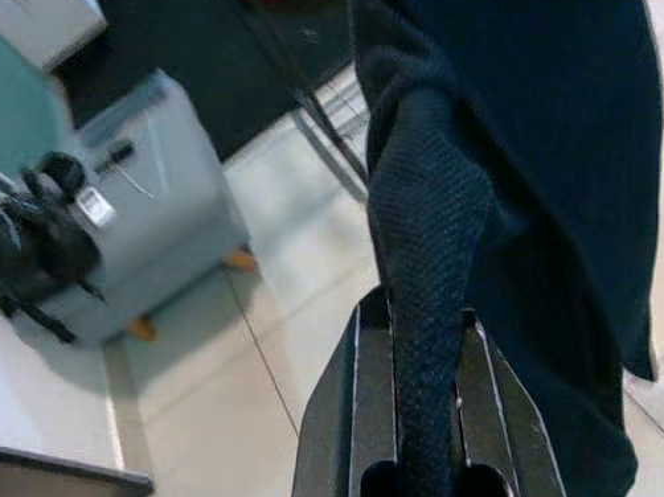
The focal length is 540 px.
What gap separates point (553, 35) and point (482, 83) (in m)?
0.02

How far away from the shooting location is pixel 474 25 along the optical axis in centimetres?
11.2

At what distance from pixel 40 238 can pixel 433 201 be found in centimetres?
108.5

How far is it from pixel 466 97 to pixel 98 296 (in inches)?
43.46

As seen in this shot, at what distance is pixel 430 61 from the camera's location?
10.7cm

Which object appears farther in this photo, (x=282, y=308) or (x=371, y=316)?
(x=282, y=308)

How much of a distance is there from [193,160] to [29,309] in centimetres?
41.9

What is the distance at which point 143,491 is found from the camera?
1.12m

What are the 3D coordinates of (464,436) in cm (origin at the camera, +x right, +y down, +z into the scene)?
(1.7, 2.4, 6.8)

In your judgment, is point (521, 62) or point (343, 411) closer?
point (343, 411)

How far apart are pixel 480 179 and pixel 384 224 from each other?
1.8 cm

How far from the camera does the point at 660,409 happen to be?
0.84 metres

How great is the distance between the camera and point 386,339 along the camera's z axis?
0.267 ft

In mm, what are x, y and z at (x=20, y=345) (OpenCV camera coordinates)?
(-604, 188, 1082)

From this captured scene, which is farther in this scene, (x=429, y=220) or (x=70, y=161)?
(x=70, y=161)

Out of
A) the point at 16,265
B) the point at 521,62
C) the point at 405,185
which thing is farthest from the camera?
the point at 16,265

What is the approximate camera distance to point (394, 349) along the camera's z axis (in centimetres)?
7.8

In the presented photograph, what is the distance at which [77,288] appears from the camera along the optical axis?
1.06m

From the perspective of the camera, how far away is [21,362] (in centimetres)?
105.6

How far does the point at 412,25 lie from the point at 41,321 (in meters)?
1.13

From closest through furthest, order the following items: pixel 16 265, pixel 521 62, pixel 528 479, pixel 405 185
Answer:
pixel 528 479 → pixel 405 185 → pixel 521 62 → pixel 16 265

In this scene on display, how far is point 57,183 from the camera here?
1184mm

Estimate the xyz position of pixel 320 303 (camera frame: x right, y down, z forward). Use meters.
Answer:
(-0.023, 0.120, 1.194)
